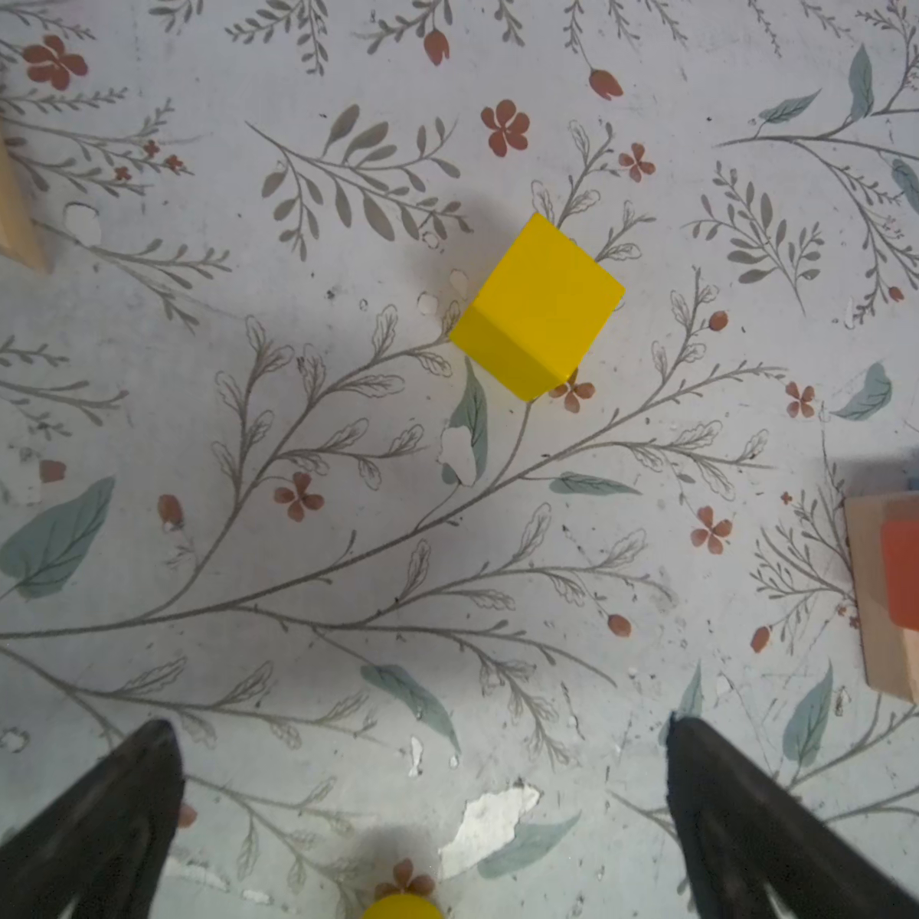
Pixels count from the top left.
[request] If every pixel's x is replaced by image width minus x, does the yellow cube at (536, 307) then sit to the left or right of the tan block at (907, 644)?
[reply] Right.
[request] Which horizontal direction in the camera image points from the yellow cube at (536, 307) toward the tan block at (907, 644): right or left?
[reply] Right.
[request] Turn the image a quarter turn anticlockwise: which of the tan block at (907, 644) or the yellow cube at (536, 307) is then nearer the left-hand edge?
[reply] The yellow cube.
